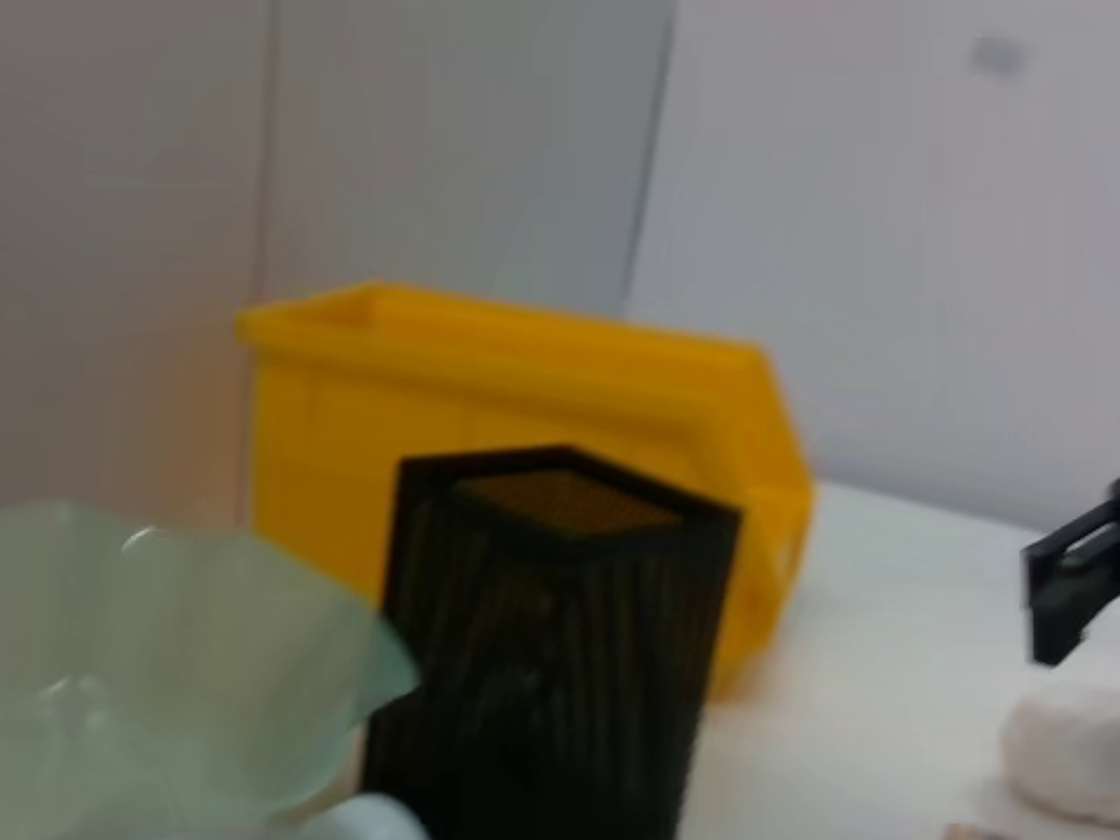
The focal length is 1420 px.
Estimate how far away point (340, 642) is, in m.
0.43
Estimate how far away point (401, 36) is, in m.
0.67
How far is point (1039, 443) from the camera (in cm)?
84.2
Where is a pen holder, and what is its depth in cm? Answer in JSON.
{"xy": [557, 583], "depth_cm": 35.9}
